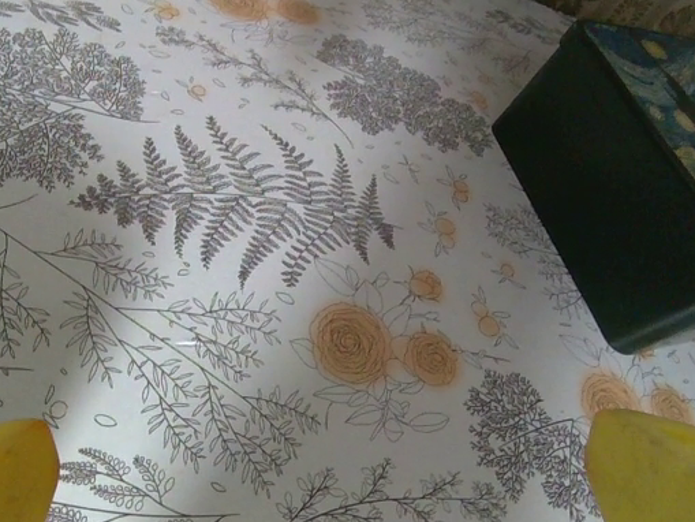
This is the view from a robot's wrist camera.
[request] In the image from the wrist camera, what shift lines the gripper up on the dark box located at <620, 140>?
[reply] Move 0.162 m to the right and 0.001 m up to align with the dark box located at <620, 140>.
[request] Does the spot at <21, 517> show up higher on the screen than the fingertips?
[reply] No.
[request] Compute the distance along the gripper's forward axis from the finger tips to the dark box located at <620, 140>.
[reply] 0.208 m along the approach axis.
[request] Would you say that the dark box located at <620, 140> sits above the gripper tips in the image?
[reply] Yes.
